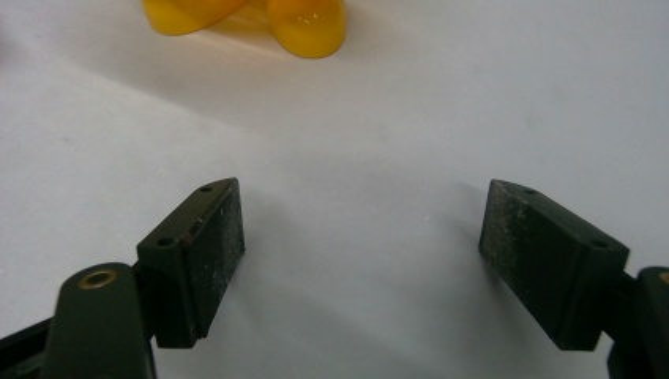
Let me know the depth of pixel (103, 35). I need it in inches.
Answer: 5.8
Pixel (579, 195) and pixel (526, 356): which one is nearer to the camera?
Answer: pixel (526, 356)
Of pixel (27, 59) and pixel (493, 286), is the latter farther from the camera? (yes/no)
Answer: no
